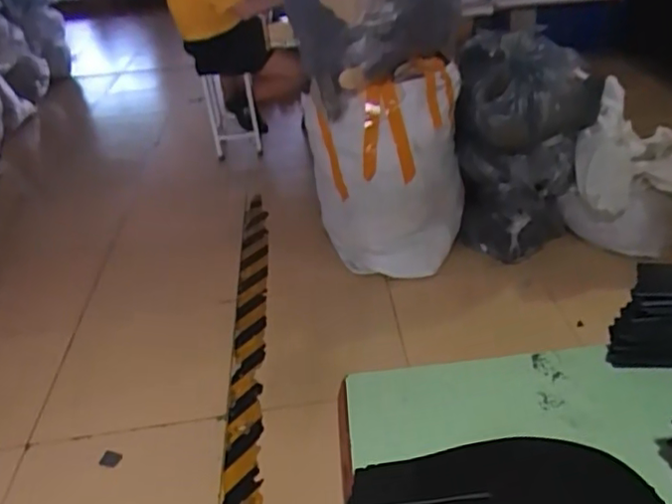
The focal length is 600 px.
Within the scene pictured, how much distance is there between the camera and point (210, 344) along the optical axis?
6.468ft

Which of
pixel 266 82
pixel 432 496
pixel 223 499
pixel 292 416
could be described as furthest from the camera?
pixel 266 82

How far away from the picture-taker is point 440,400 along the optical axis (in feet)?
1.948

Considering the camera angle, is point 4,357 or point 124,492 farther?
point 4,357

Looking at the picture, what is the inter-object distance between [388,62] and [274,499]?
1190 mm

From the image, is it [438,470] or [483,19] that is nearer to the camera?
[438,470]

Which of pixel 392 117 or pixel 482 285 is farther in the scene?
pixel 482 285

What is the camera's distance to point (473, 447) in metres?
0.540

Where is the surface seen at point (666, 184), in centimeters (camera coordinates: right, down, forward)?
(104.2, -21.3, 181.6)

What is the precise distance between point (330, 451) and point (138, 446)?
0.476 m

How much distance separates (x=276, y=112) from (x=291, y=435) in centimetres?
172.2

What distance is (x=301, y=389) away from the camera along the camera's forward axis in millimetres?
1649

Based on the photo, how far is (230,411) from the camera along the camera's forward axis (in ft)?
5.265

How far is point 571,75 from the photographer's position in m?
1.740

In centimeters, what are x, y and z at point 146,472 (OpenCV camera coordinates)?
(-45.7, 53.5, 149.7)

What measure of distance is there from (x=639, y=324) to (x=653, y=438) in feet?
0.360

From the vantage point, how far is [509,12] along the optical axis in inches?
84.66

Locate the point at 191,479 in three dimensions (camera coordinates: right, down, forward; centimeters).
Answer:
(-34.4, 54.5, 147.0)

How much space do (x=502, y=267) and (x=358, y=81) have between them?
0.768 metres

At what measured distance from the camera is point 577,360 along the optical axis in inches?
24.85

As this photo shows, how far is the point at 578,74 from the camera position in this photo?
1736mm

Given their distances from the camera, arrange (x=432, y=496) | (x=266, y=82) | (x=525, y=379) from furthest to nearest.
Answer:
1. (x=266, y=82)
2. (x=525, y=379)
3. (x=432, y=496)

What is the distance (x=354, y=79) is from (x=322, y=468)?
1014 mm
